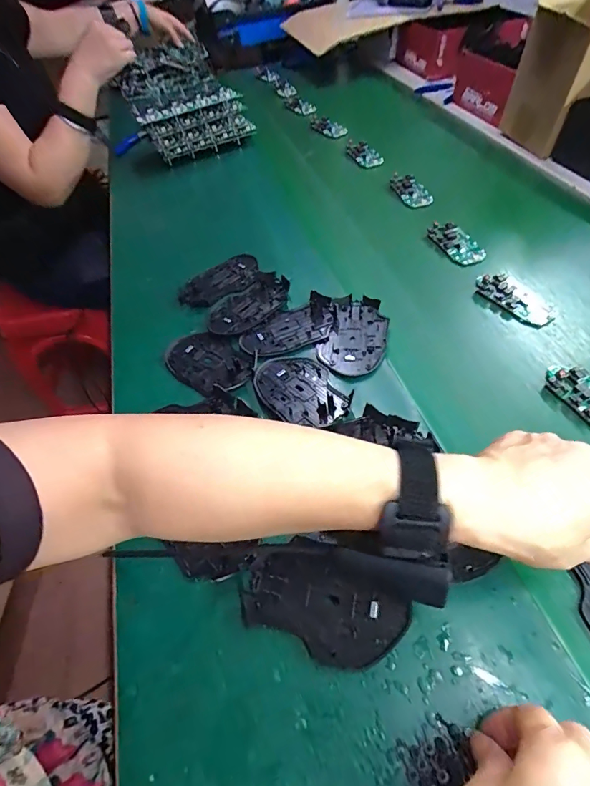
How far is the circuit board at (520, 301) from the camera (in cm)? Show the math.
Edge pixels: (480, 276), (550, 322)
Physical size ≈ 9.9 cm
Size in the image = sqrt((550 - 480)^2 + (322 - 276)^2) = 84 px
Focal length ≈ 410 px
Depth = focal length * physical size / size in the image = 410 * 9.9 / 84 = 48.3 cm
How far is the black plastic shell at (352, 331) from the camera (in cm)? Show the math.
Edge pixels: (351, 295), (351, 378)
Physical size ≈ 9.3 cm
Size in the image = 378 - 295 = 83 px
Depth = focal length * physical size / size in the image = 410 * 9.3 / 83 = 45.9 cm
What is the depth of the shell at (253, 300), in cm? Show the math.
Edge pixels: (211, 332), (288, 280)
Physical size ≈ 11.5 cm
Size in the image = sqrt((288 - 211)^2 + (332 - 280)^2) = 93 px
Depth = focal length * physical size / size in the image = 410 * 11.5 / 93 = 50.7 cm
